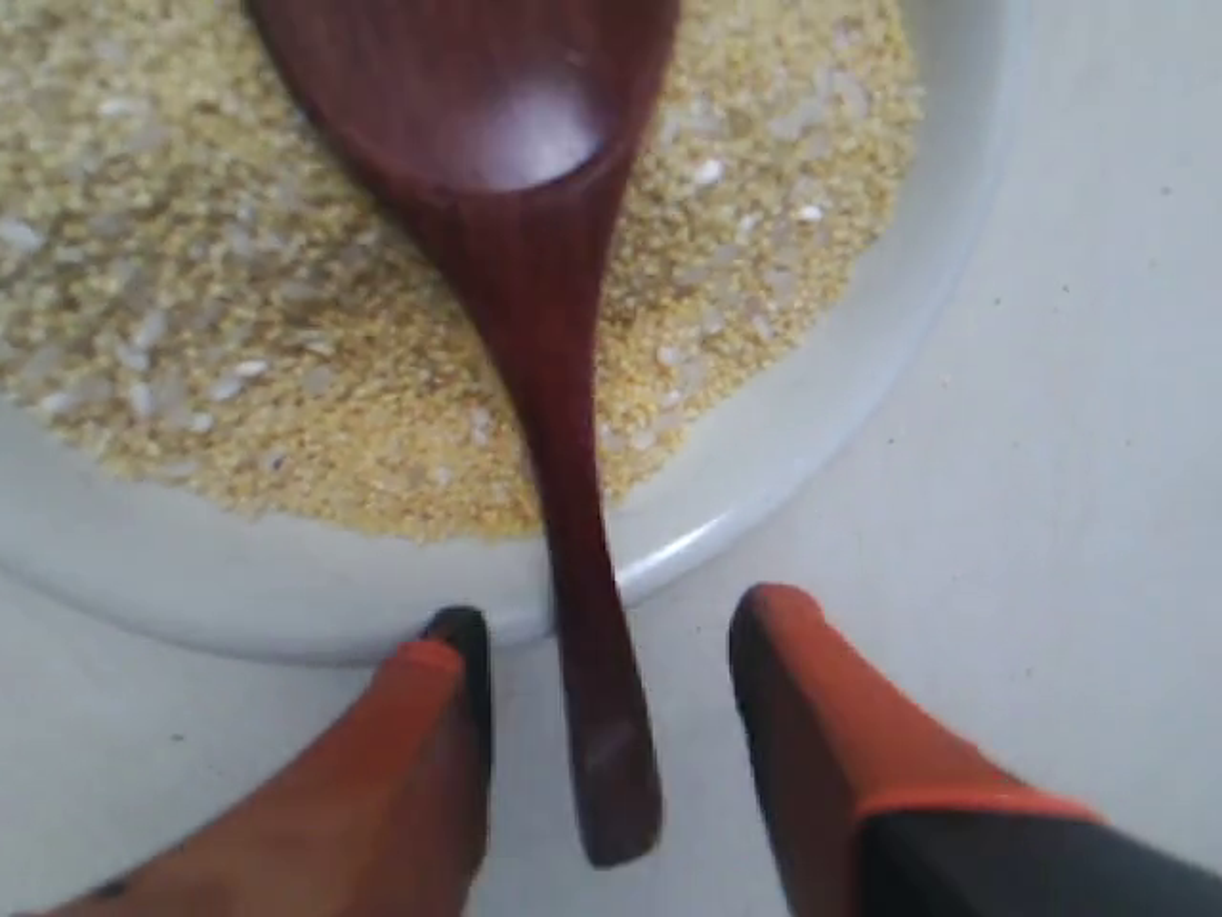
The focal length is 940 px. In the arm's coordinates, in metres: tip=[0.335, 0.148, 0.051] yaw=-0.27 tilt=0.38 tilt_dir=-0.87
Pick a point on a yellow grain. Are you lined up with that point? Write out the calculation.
Yellow grain: at (193, 344)
Spot straight below the gripper: (607, 654)
Gap right in the image ≈ -0.043 m
Gap up in the image ≈ 0.042 m
Image right, in the arm's axes = (cos(yaw), sin(yaw)) = (cos(-0.27), sin(-0.27)) = (0.964, -0.267)
Image up, in the arm's axes = (-sin(yaw), cos(yaw)) = (0.267, 0.964)
Move = gap right · image right + gap up · image up = -0.043 · (0.964, -0.267) + 0.042 · (0.267, 0.964) = (-0.030, 0.052) m
Goal = tip + move = (0.335, 0.148) + (-0.030, 0.052) = (0.305, 0.200) m
Length of the move = √((-0.030)² + 0.052²) = 0.060 m
Lined up (within 0.02 m)? 0.060 ≥ 0.02, so no
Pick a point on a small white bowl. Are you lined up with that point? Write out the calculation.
Small white bowl: at (802, 461)
Spot straight below the gripper: (607, 654)
Gap right in the image ≈ 0.032 m
Gap up in the image ≈ 0.017 m
Image right, in the arm's axes = (cos(yaw), sin(yaw)) = (cos(-0.27), sin(-0.27)) = (0.964, -0.267)
Image up, in the arm's axes = (-sin(yaw), cos(yaw)) = (0.267, 0.964)
Move = gap right · image right + gap up · image up = 0.032 · (0.964, -0.267) + 0.017 · (0.267, 0.964) = (0.035, 0.008) m
Goal = tip + move = (0.335, 0.148) + (0.035, 0.008) = (0.370, 0.156) m
Length of the move = √(0.035² + 0.008²) = 0.036 m
Lined up (within 0.02 m)? 0.036 ≥ 0.02, so no
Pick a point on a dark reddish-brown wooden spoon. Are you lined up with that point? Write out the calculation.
Dark reddish-brown wooden spoon: at (545, 325)
Spot straight below the gripper: (607, 654)
Gap right in the image ≈ -0.004 m
Gap up in the image ≈ 0.042 m
Image right, in the arm's axes = (cos(yaw), sin(yaw)) = (cos(-0.27), sin(-0.27)) = (0.964, -0.267)
Image up, in the arm's axes = (-sin(yaw), cos(yaw)) = (0.267, 0.964)
Move = gap right · image right + gap up · image up = -0.004 · (0.964, -0.267) + 0.042 · (0.267, 0.964) = (0.007, 0.042) m
Goal = tip + move = (0.335, 0.148) + (0.007, 0.042) = (0.342, 0.190) m
Length of the move = √(0.007² + 0.042²) = 0.043 m
Lined up (within 0.02 m)? 0.043 ≥ 0.02, so no
